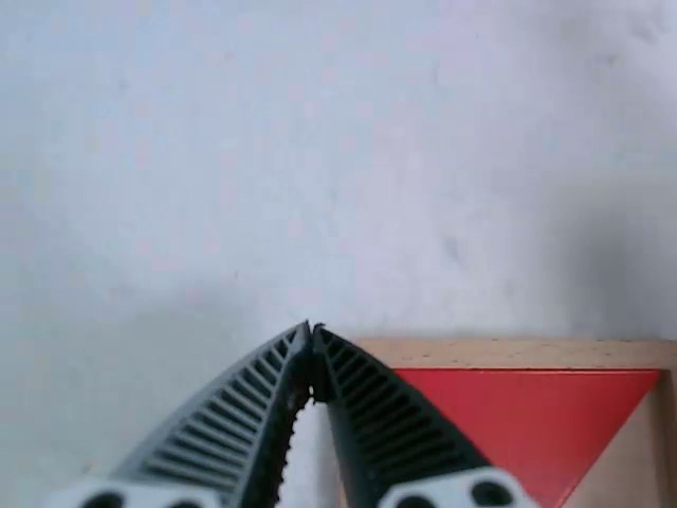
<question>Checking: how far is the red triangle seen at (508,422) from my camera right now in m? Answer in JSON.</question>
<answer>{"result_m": 0.156}</answer>
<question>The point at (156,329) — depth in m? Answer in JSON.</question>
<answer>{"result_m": 0.157}</answer>
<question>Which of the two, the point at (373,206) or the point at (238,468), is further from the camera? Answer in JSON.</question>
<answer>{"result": "point at (373,206)"}</answer>
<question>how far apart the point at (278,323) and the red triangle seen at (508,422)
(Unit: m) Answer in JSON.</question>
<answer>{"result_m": 0.082}</answer>
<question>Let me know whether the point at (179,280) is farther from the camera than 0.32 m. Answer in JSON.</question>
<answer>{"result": false}</answer>
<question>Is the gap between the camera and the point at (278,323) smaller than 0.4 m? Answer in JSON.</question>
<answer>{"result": true}</answer>
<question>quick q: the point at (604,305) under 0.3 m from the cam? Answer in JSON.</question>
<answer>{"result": true}</answer>
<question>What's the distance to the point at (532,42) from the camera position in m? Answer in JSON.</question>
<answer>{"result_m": 0.200}</answer>
